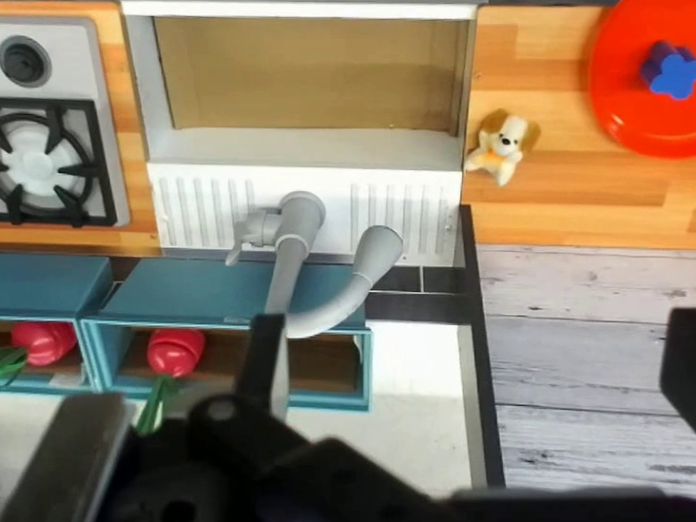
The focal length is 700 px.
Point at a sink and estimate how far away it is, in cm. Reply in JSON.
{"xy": [303, 149], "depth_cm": 75.2}
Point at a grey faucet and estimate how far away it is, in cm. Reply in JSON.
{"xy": [353, 290], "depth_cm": 61.9}
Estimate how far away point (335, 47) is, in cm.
73.4
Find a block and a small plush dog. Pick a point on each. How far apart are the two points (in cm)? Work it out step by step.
Block: pixel (671, 70), depth ~ 59.9 cm
Small plush dog: pixel (500, 149), depth ~ 67.1 cm
Difference across the image ~ 14.4 cm
Depth difference = 67.1 - 59.9 = 7.2 cm
Distance = sqrt(difference across the image**2 + depth difference**2) = sqrt(14.4**2 + 7.2**2) = 16.1 cm
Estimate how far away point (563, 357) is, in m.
0.613
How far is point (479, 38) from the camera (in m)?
0.629
